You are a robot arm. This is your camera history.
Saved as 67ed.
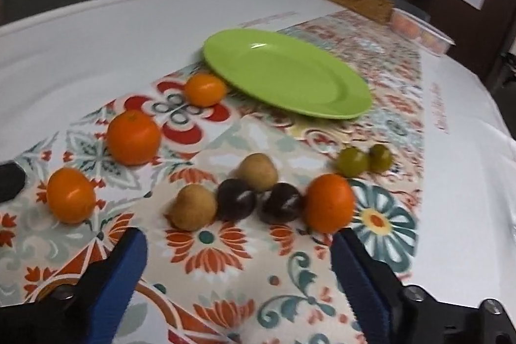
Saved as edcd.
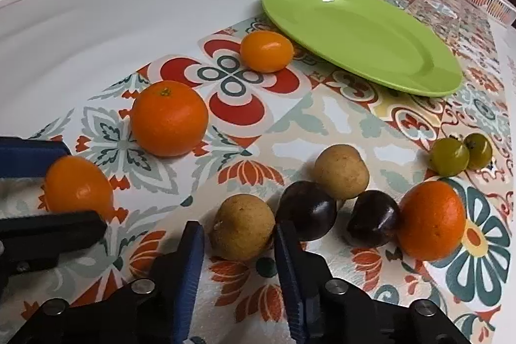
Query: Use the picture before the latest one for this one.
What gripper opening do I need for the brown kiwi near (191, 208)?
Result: 0.026 m
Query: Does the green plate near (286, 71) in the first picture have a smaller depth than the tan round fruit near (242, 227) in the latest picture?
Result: No
